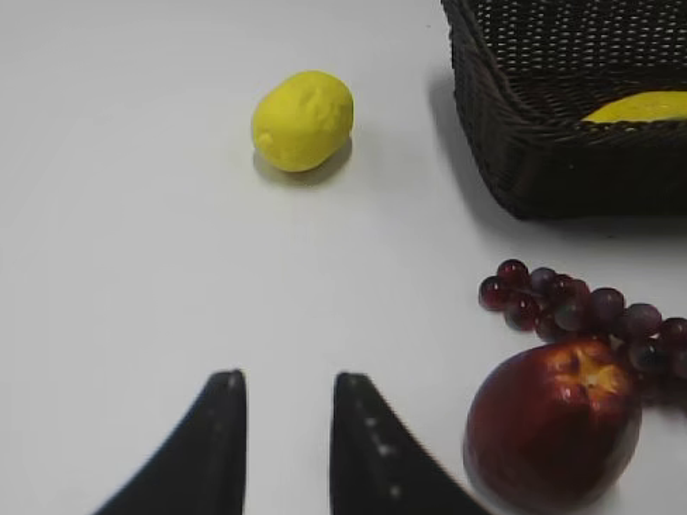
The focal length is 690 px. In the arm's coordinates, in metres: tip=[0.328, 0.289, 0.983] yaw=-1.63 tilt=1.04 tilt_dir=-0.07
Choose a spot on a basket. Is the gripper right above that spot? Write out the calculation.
Basket: pixel (528, 162)
Where the gripper would land: below the picture
Gap right in the picture: about 0.137 m
Gap up in the picture: about 0.223 m
Picture right, in the arm's axes = (cos(yaw), sin(yaw)) = (cos(-1.63), sin(-1.63)) = (-0.059, -0.998)
Picture up, in the arm's axes = (-sin(yaw), cos(yaw)) = (0.998, -0.059)
Move = gap right * picture right + gap up * picture up = 0.137 * (-0.059, -0.998) + 0.223 * (0.998, -0.059) = (0.214, -0.150) m
Target = tip + move = (0.328, 0.289) + (0.214, -0.150) = (0.542, 0.139) m
Distance to move = sqrt(0.214^2 + (-0.150)^2) = 0.261 m
Lined up (within 0.02 m)? 0.261 >= 0.02, so no
